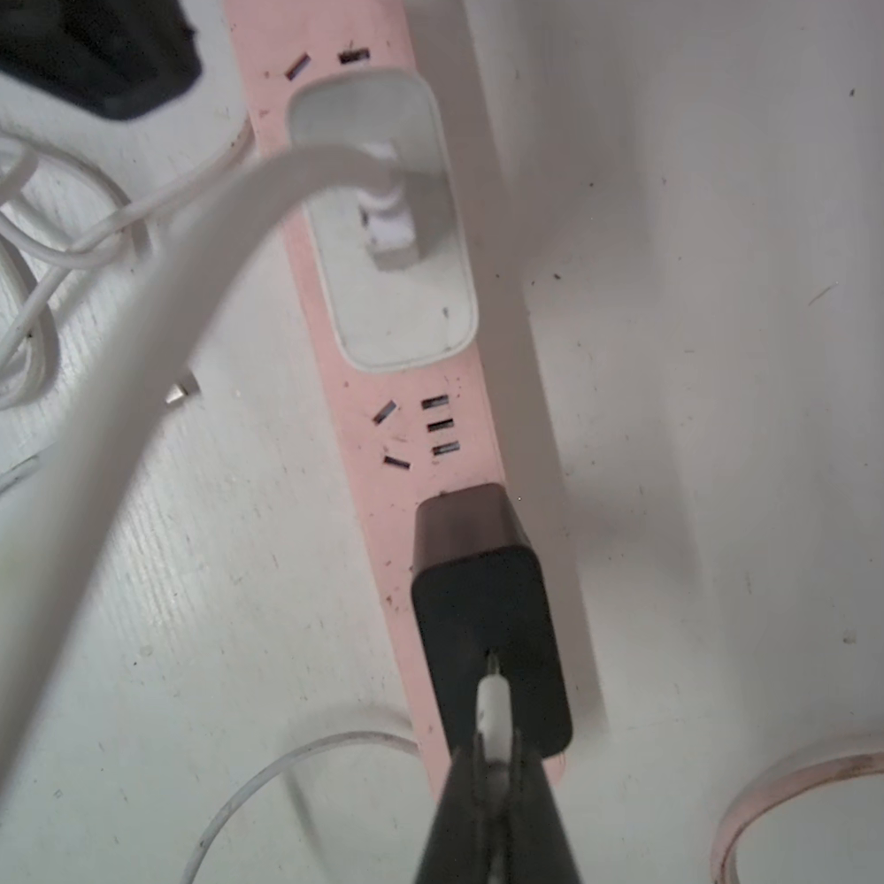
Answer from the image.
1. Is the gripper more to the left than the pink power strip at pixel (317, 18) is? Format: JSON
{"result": false}
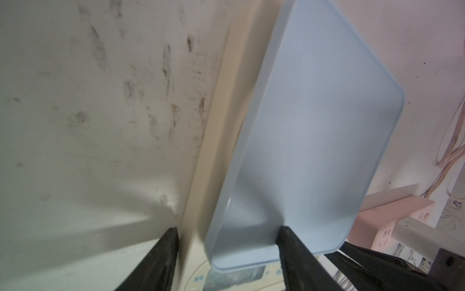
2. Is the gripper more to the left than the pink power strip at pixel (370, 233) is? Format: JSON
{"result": true}
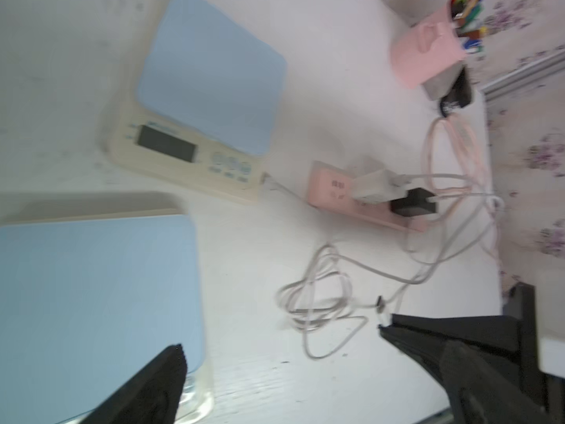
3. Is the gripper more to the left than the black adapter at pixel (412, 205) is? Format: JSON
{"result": true}
